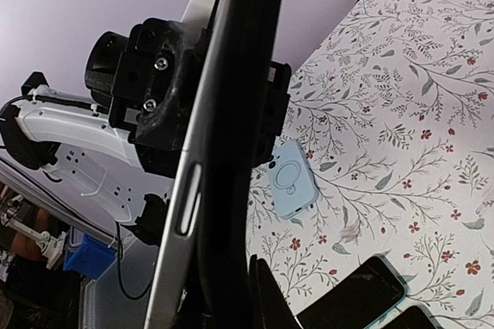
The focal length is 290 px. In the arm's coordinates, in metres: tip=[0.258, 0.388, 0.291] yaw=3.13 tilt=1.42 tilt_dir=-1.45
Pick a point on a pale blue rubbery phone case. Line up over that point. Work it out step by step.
Pale blue rubbery phone case: at (294, 190)
Going straight down, the gripper lands at: (410, 326)
Offset right in the image ≈ -0.103 m
Offset up in the image ≈ 0.259 m
Image right, in the arm's axes = (cos(yaw), sin(yaw)) = (cos(3.13), sin(3.13)) = (-1.000, 0.012)
Image up, in the arm's axes = (-sin(yaw), cos(yaw)) = (-0.012, -1.000)
Move = offset right × image right + offset up × image up = -0.103 × (-1.000, 0.012) + 0.259 × (-0.012, -1.000) = (0.100, -0.260) m
Goal = tip + move = (0.258, 0.388) + (0.100, -0.260) = (0.358, 0.128) m
Length of the move = √(0.100² + (-0.260)²) = 0.279 m
Already lined up (within 0.02 m)? 0.279 ≥ 0.02, so no
